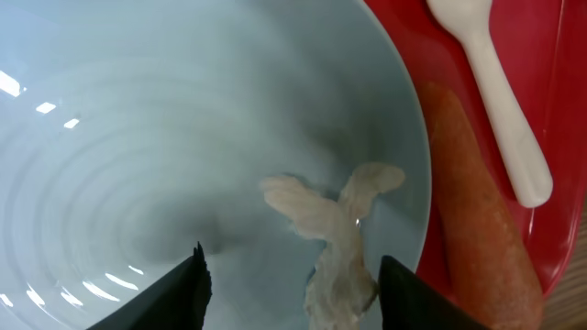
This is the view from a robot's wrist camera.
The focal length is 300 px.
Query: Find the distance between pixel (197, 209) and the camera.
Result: 10.2cm
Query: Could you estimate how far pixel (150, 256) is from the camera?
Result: 10.2cm
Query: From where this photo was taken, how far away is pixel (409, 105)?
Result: 9.8cm
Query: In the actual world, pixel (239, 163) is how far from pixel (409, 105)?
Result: 6.0cm
